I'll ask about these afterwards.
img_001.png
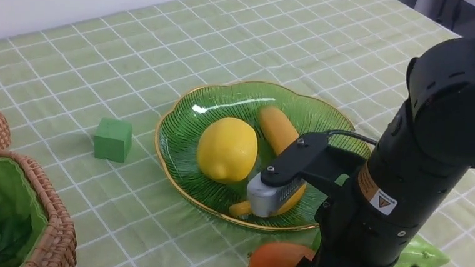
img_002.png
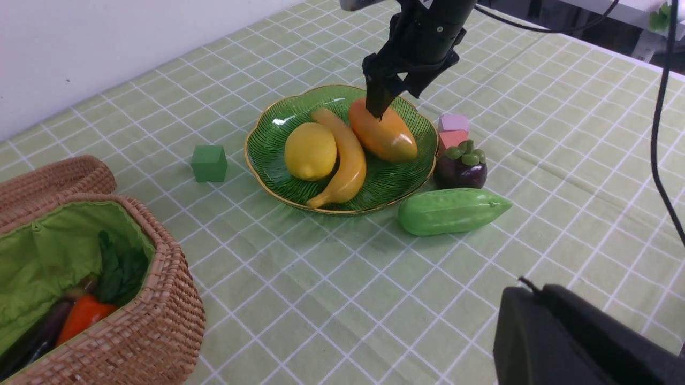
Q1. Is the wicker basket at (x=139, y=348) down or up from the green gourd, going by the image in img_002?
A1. Down.

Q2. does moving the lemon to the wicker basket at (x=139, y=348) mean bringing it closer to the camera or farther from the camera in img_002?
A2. Closer.

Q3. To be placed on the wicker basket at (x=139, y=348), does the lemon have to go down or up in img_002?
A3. Down.

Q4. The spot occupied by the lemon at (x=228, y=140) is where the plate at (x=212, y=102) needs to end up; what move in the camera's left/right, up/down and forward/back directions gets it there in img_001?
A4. 0.02 m right, then 0.05 m down, then 0.12 m back.

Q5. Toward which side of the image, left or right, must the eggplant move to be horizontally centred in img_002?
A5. Left.

